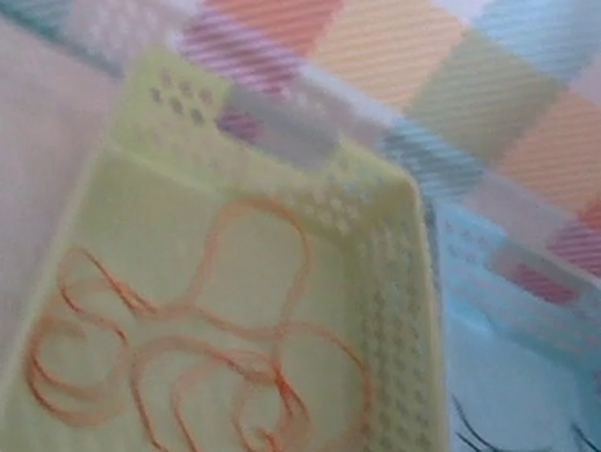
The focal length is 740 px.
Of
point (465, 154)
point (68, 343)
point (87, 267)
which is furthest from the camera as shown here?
point (465, 154)

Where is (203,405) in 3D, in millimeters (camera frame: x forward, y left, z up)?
(406, 53, -98)

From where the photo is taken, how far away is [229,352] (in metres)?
0.438

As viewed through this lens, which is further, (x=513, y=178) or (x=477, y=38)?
(x=513, y=178)

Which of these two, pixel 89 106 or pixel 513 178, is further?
pixel 513 178

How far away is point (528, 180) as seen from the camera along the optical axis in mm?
607

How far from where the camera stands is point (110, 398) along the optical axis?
38.0 cm

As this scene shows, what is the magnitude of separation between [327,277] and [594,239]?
0.839 ft

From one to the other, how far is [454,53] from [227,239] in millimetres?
217

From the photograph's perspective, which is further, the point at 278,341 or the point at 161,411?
the point at 278,341

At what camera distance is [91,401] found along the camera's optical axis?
0.374 meters

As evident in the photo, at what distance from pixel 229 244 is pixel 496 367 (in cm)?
22.3

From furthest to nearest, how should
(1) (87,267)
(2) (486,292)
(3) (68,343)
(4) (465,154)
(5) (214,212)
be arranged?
(4) (465,154) > (2) (486,292) > (5) (214,212) > (1) (87,267) > (3) (68,343)

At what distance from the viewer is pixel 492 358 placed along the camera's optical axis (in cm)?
56.4

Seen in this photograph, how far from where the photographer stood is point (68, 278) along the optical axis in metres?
0.412

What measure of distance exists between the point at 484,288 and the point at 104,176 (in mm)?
287

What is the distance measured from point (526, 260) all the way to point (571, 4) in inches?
7.14

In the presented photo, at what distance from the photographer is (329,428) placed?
438 mm

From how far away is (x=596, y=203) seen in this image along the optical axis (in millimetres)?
611

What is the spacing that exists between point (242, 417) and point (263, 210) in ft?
0.554

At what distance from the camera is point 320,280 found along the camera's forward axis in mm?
519

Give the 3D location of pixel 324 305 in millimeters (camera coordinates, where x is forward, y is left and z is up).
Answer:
(505, -16, -53)

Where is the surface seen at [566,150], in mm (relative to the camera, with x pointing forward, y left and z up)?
(584, -208, 59)
